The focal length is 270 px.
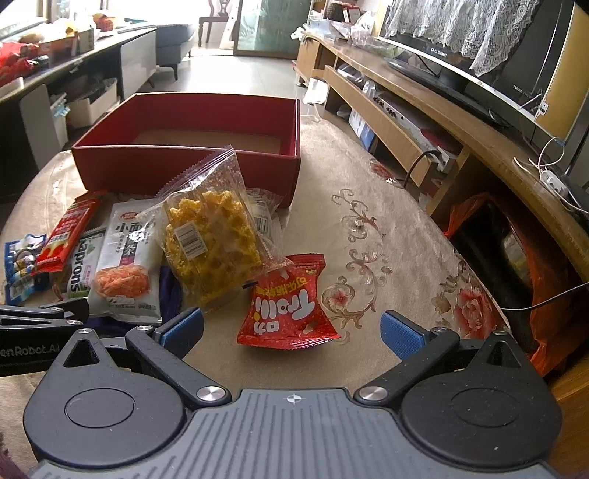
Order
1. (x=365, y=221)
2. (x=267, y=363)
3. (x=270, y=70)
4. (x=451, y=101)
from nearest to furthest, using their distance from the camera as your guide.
(x=267, y=363), (x=365, y=221), (x=451, y=101), (x=270, y=70)

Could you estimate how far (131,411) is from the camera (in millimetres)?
44

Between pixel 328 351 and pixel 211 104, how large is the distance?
0.347 meters

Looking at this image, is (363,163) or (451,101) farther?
(451,101)

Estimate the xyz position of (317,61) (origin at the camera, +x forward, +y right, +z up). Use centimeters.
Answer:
(103.4, 10.2, 84.5)

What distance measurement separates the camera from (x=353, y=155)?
0.386 meters

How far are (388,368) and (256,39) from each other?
8.557 ft

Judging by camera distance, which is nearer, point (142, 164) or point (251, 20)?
point (142, 164)

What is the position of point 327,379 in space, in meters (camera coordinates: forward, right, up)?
(0.187, 0.024, -0.094)

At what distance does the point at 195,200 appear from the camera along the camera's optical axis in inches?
7.41

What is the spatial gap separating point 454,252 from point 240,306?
25.2 cm

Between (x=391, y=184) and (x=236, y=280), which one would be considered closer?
(x=236, y=280)

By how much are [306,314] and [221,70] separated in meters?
1.871

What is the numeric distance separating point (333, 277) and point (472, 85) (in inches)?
29.31

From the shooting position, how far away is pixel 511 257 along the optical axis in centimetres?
35.4

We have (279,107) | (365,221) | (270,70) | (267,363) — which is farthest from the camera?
(270,70)

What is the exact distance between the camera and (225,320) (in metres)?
0.203

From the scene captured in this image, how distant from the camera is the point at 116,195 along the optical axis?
0.868 ft

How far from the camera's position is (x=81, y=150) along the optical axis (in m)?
0.215

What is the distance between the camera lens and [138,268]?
0.178 metres

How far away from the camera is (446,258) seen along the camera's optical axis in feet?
0.938

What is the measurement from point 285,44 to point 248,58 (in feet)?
1.424

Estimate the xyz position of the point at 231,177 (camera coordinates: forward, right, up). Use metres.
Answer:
(0.196, -0.047, 0.053)
